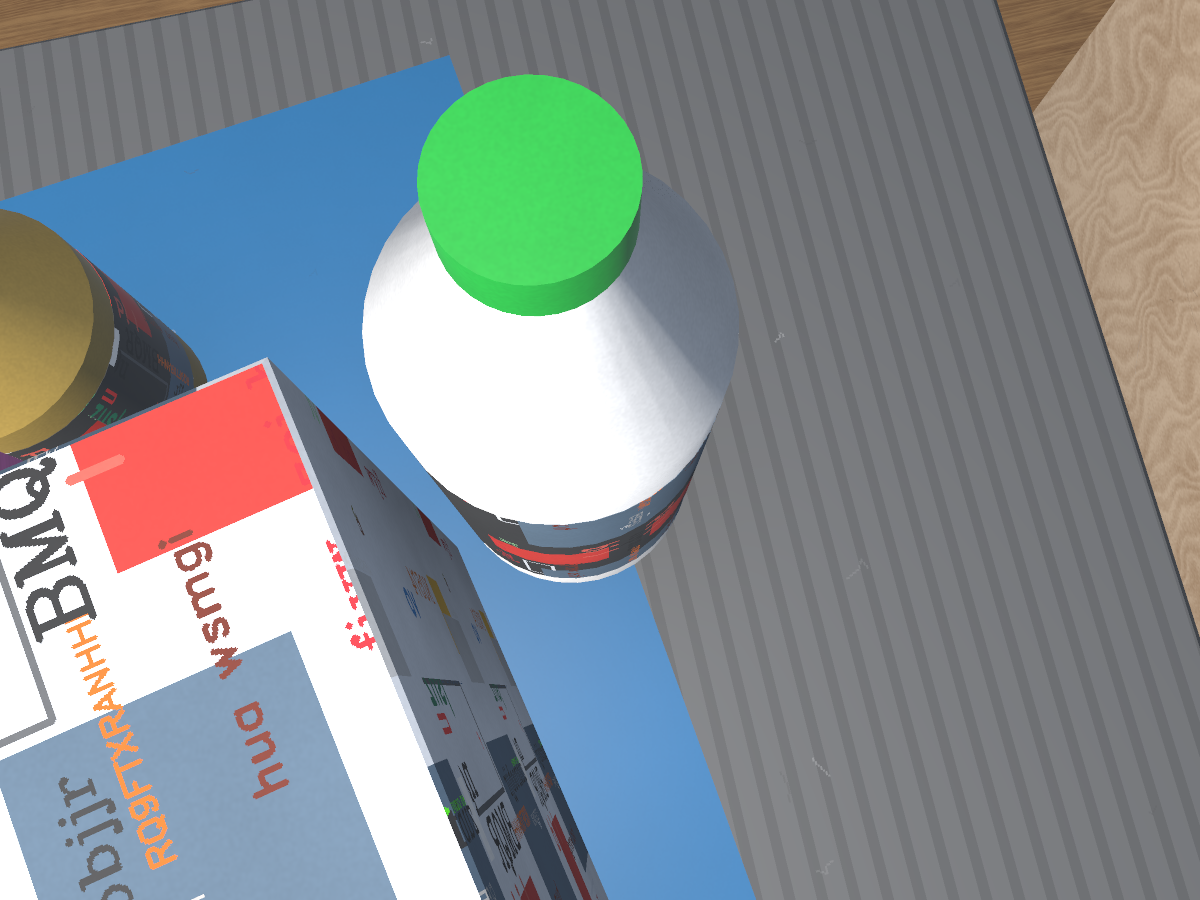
The Euclidean distance from the bottle at (558, 372) to pixel (179, 236) measures 0.236 meters.
The bottle at (558, 372) lies at roughly 0.187 meters from the camera.
Pixel (92, 252) and pixel (139, 836) are 0.278 meters apart.
